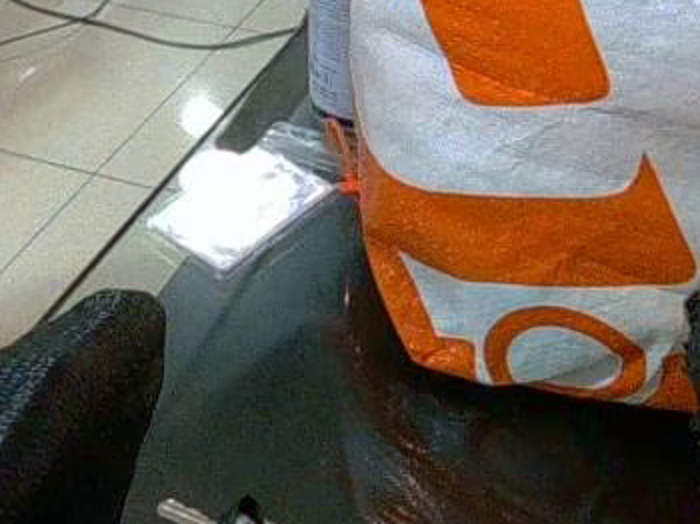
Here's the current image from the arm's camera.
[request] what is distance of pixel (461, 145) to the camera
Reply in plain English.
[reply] Roughly 25.6cm from the viewpoint.
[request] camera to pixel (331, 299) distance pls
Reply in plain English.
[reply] It's about 35.2cm away.
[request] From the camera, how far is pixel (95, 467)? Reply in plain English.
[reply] Its depth is about 7.8cm.
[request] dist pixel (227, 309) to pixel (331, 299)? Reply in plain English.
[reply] It's about 4.5cm.
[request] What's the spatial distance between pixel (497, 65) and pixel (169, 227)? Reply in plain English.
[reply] It comes to 20.0cm.
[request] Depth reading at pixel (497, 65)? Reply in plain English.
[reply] The camera is 23.6cm from pixel (497, 65).
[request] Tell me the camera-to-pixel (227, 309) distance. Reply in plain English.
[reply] The depth is 34.9cm.
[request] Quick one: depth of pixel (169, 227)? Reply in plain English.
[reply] The camera is 38.3cm from pixel (169, 227).
